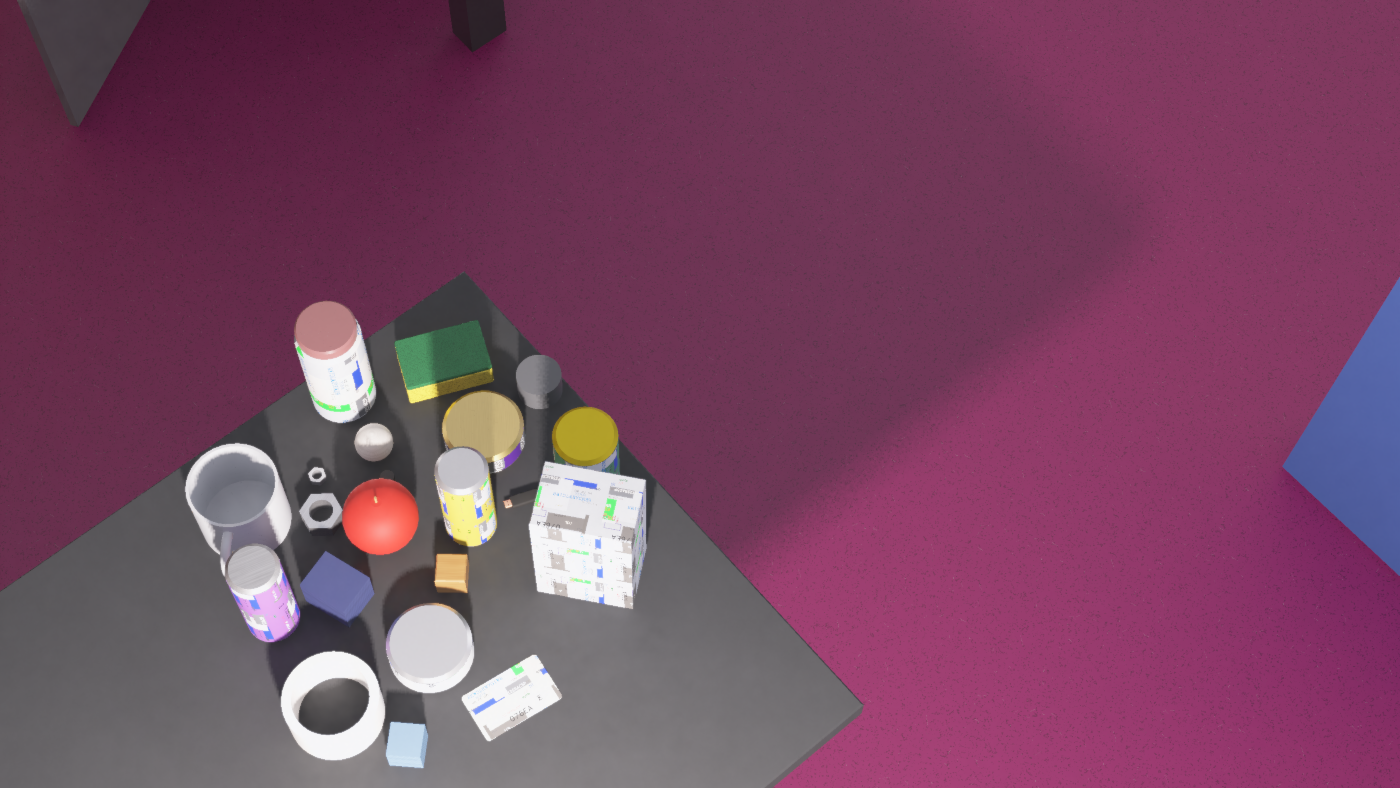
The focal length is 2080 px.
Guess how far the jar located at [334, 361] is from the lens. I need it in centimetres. ~208 cm.
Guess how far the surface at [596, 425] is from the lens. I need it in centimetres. ~207 cm.
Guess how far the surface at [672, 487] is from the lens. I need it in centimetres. ~315 cm.
